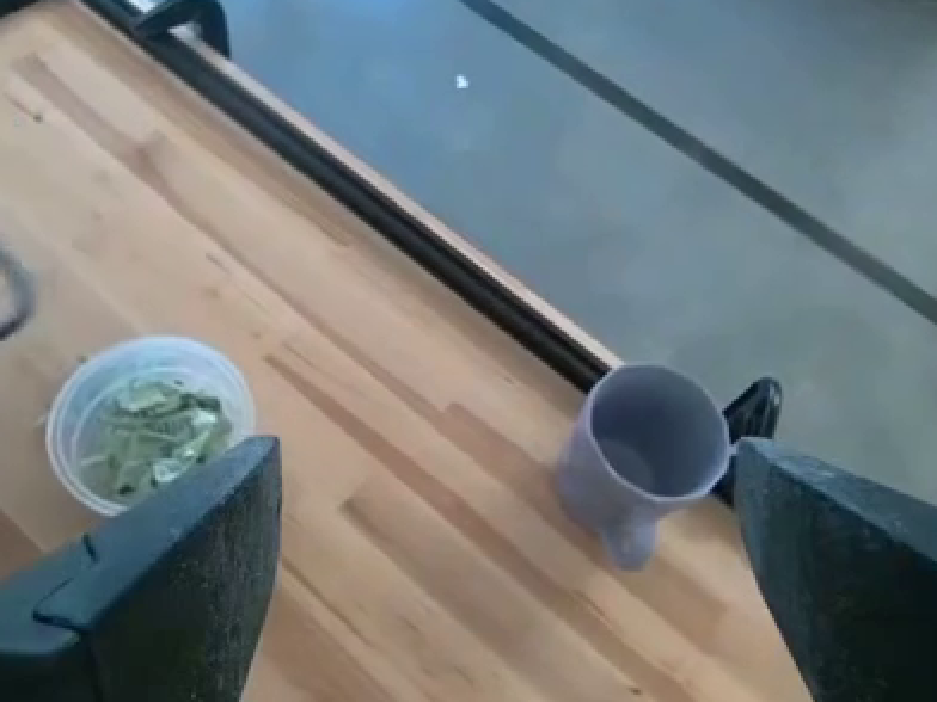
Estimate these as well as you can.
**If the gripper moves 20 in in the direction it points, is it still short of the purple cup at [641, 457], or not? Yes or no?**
No.

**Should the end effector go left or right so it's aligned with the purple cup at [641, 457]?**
Right, as far as I can tell.

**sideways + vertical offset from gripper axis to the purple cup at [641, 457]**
Move 4.5 in right and 7.8 in down.

